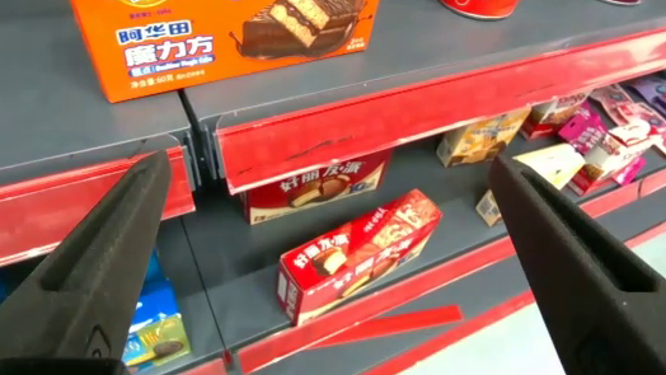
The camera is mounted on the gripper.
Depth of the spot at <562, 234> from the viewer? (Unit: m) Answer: 0.09m.
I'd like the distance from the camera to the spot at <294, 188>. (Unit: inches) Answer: 26in.
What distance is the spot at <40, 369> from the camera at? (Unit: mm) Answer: 58mm.
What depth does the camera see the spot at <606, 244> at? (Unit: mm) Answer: 90mm.
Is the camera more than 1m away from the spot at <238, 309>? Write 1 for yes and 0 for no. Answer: 0
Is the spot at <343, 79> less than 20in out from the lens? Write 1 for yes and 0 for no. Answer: 1
